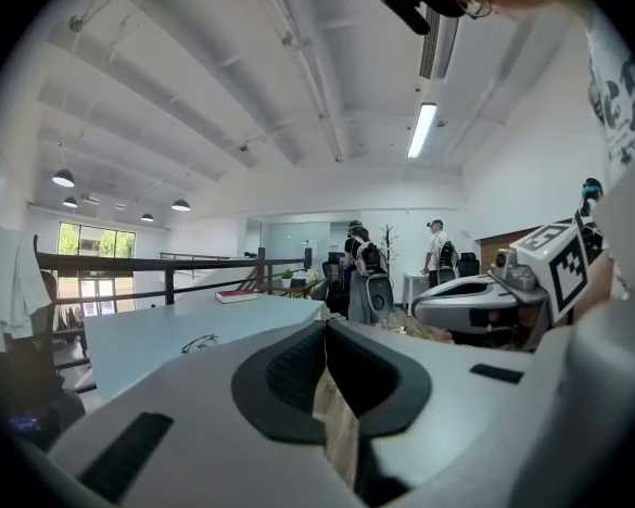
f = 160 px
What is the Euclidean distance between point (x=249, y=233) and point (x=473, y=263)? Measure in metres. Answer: approx 6.76 m
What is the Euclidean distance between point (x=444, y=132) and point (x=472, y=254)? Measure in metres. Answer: approx 2.68 m
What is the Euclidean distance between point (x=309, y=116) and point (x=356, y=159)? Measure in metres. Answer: approx 1.73 m
